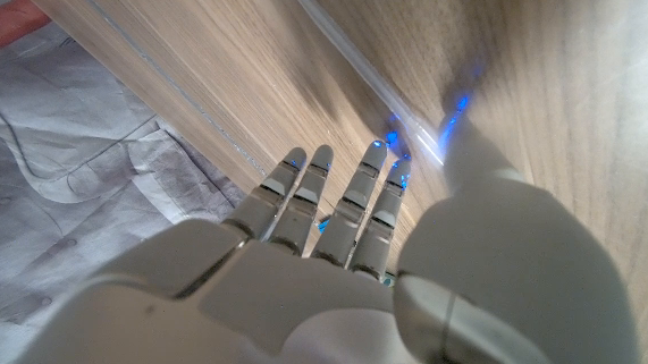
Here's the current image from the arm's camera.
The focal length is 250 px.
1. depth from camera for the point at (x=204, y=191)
0.620m
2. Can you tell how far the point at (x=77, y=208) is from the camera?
0.499m
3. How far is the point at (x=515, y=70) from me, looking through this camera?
0.100m
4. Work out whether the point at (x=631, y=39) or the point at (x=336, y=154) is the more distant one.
the point at (x=336, y=154)
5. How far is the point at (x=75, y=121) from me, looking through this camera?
0.503m
